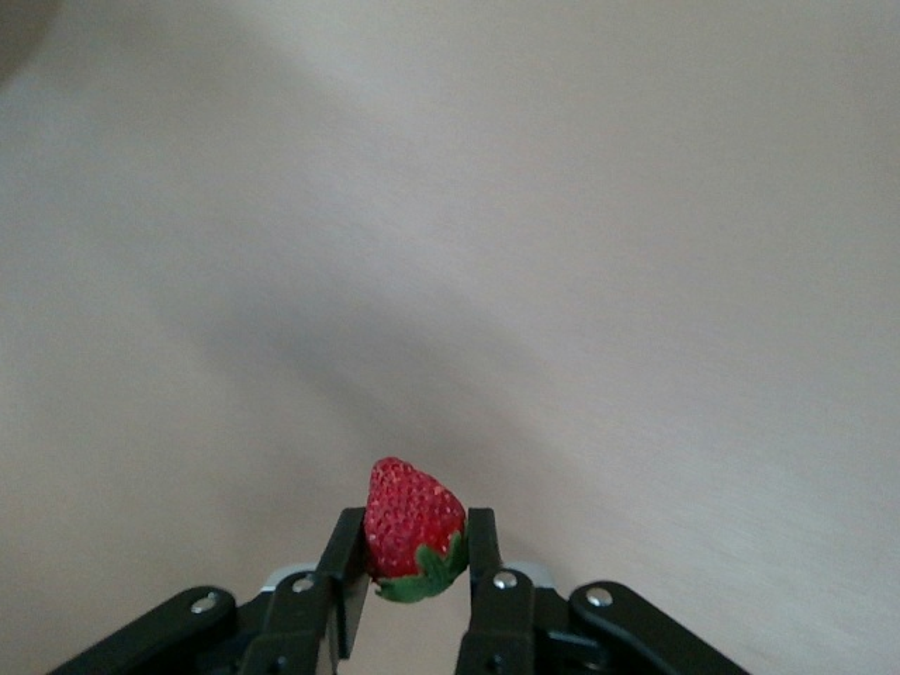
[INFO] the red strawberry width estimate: 0.026 m
